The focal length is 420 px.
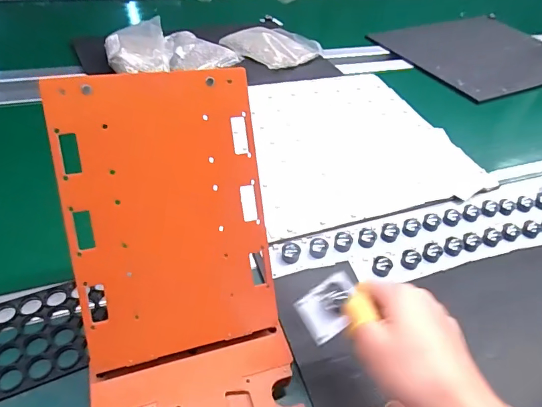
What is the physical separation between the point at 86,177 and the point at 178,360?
0.573 ft

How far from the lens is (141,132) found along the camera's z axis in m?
0.338

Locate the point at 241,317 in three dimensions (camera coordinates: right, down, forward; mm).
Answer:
(-27, 102, 373)

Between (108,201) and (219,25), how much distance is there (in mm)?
1123

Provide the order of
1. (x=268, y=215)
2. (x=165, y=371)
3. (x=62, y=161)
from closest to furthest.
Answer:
(x=62, y=161) < (x=165, y=371) < (x=268, y=215)

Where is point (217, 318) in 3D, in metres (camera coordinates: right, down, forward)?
(-0.047, 0.101, 0.367)

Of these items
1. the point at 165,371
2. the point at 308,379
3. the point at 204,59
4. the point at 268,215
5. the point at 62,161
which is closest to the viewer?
the point at 62,161

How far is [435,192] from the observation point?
612 millimetres

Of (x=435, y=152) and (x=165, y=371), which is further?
(x=435, y=152)

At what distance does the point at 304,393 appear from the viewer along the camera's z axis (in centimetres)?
38.7

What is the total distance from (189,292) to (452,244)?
0.336m

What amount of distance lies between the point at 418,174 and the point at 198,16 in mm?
922

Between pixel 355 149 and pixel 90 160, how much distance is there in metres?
0.465

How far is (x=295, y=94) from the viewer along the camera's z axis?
2.558 feet

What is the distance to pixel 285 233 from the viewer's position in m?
0.529

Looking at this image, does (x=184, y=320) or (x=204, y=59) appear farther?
(x=204, y=59)

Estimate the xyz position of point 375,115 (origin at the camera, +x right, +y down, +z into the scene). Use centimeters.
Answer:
(19.2, -16.1, 76.6)

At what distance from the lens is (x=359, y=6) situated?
4.242ft

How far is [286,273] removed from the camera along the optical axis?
1.582 ft

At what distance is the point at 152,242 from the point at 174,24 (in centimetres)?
108.2

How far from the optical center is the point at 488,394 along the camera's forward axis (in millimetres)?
273

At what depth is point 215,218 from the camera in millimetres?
363
